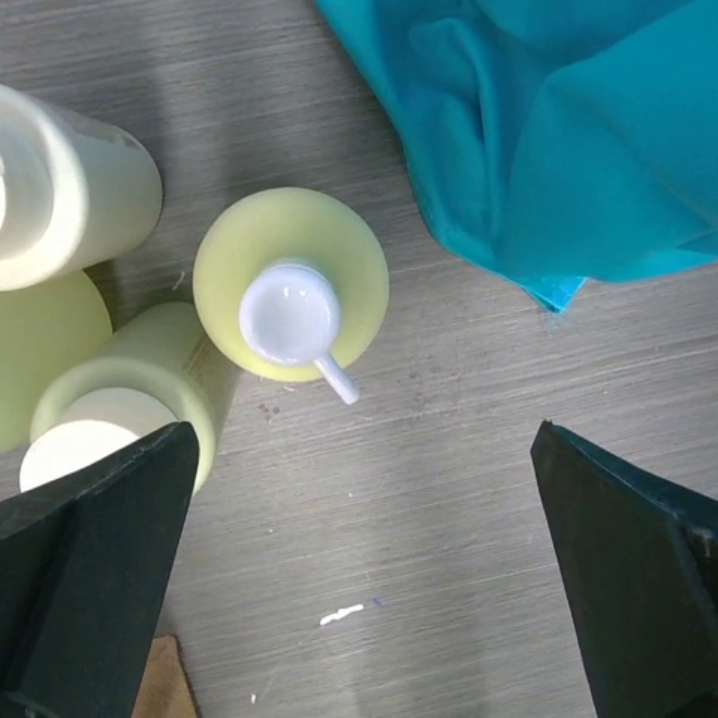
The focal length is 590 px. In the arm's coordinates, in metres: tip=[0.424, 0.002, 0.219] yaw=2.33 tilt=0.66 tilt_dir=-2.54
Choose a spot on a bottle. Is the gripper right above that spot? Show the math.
Bottle: at (26, 190)
Going straight down, the gripper lands at: (350, 396)
Offset right in the image ≈ -0.099 m
Offset up in the image ≈ 0.063 m
Image right, in the arm's axes = (cos(yaw), sin(yaw)) = (cos(2.33), sin(2.33)) = (-0.688, 0.725)
Image up, in the arm's axes = (-sin(yaw), cos(yaw)) = (-0.725, -0.688)
Move = offset right · image right + offset up · image up = -0.099 · (-0.688, 0.725) + 0.063 · (-0.725, -0.688) = (0.022, -0.115) m
New position = tip + move = (0.424, 0.002) + (0.022, -0.115) = (0.446, -0.113) m
Distance to move = √(0.022² + (-0.115)²) = 0.117 m
Lined up (within 0.02 m)? 0.117 ≥ 0.02, so no
